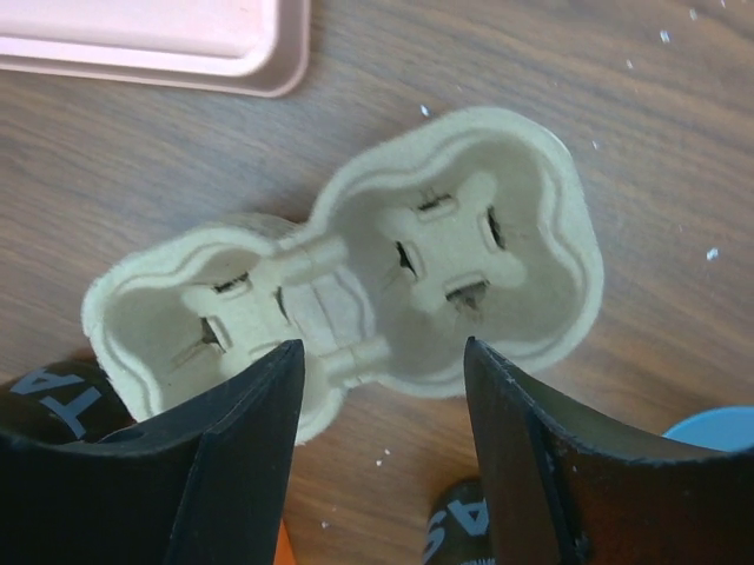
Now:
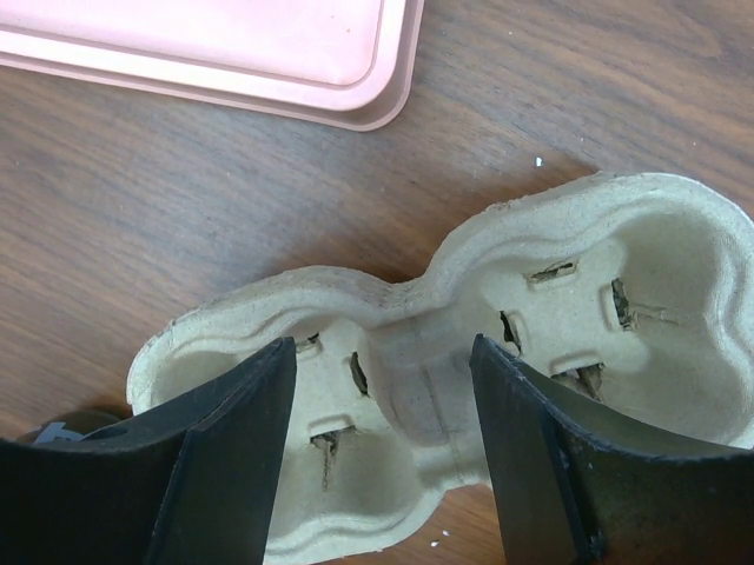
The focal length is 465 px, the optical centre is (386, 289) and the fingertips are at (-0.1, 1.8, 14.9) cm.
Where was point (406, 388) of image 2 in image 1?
[302, 304]
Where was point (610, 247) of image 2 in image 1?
[482, 178]
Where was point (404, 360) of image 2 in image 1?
[298, 281]
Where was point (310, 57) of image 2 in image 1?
[215, 34]
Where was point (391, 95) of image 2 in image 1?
[290, 63]
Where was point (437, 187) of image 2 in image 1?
[340, 140]
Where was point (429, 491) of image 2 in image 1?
[334, 390]
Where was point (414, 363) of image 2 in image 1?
[305, 283]
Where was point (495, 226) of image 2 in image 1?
[353, 163]
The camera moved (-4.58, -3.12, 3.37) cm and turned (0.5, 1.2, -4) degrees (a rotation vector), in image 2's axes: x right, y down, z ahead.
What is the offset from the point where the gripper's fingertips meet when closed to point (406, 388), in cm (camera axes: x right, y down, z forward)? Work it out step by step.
In image 1: (302, 304)
Lens distortion: small
Without the rotation = (302, 304) rotated by (-0.5, -1.2, 4) degrees = (291, 302)
Disparity in x = 291 - 406 = -115 px
Pixels from centre = 291 - 386 = -95 px
Depth = (focal length × move right - pixels from centre × move ahead) / disparity = (465 × (-4.58) - (-95) × 3.37) / (-115) = (-2129.7 - (-320.15)) / (-115) = -1809.55 / (-115) = 15.7 cm
Right of the camera = (x - centre x) × depth / focal length = (406 - 386) × 15.7 / 465 = 0.7 cm
Down from the camera = (y - centre y) × depth / focal length = (388 - 289) × 15.7 / 465 = 3.3 cm
Offset = (right, down, depth) - fingertips = (0.7, 3.3, 15.7) - (-0.1, 1.8, 14.9) = (0.8, 1.5, 0.8) cm
Would the fingertips close on that exact spot? maybe
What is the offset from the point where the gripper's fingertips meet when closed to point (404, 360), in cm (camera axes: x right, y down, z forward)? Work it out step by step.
In image 1: (298, 281)
Lens distortion: small
Without the rotation = (298, 281) rotated by (-0.5, -1.2, 4) degrees = (289, 279)
Disparity in x = 289 - 404 = -115 px
Pixels from centre = 289 - 386 = -97 px
Depth = (focal length × move right - pixels from centre × move ahead) / disparity = (465 × (-4.58) - (-97) × 3.37) / (-115) = (-2129.7 - (-326.89)) / (-115) = -1802.81 / (-115) = 15.7 cm
Right of the camera = (x - centre x) × depth / focal length = (404 - 386) × 15.7 / 465 = 0.6 cm
Down from the camera = (y - centre y) × depth / focal length = (360 - 289) × 15.7 / 465 = 2.4 cm
Offset = (right, down, depth) - fingertips = (0.6, 2.4, 15.7) - (-0.1, 1.8, 14.9) = (0.7, 0.6, 0.8) cm
Would the fingertips close on that exact spot? yes
